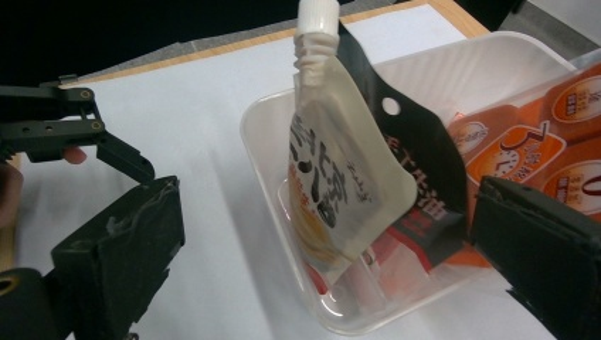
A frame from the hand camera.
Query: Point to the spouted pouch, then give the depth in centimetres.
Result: (340, 184), 12.2 cm
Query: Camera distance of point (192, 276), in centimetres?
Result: 23.0
